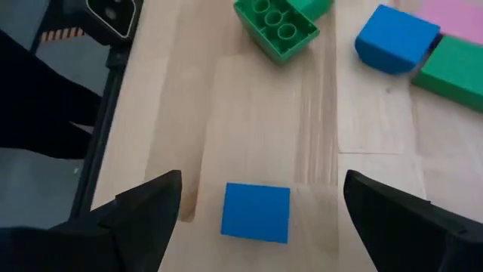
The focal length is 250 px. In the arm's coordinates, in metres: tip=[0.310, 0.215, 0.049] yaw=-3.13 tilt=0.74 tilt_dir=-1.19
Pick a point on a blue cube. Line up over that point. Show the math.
Blue cube: pixel (256, 214)
Spot straight below the gripper: (279, 187)
Error right in the picture ≈ -0.014 m
Error up in the picture ≈ -0.015 m
Picture right, in the arm's axes = (cos(yaw), sin(yaw)) = (cos(-3.13), sin(-3.13)) = (-1.000, -0.012)
Picture up, in the arm's axes = (-sin(yaw), cos(yaw)) = (0.012, -1.000)
Move = error right × picture right + error up × picture up = -0.014 × (-1.000, -0.012) + (-0.015) × (0.012, -1.000) = (0.014, 0.015) m
New position = tip + move = (0.310, 0.215) + (0.014, 0.015) = (0.324, 0.230) m
Distance to move = √(0.014² + 0.015²) = 0.021 m
Lined up before moving (within 0.02 m)? 0.021 ≥ 0.02, so no
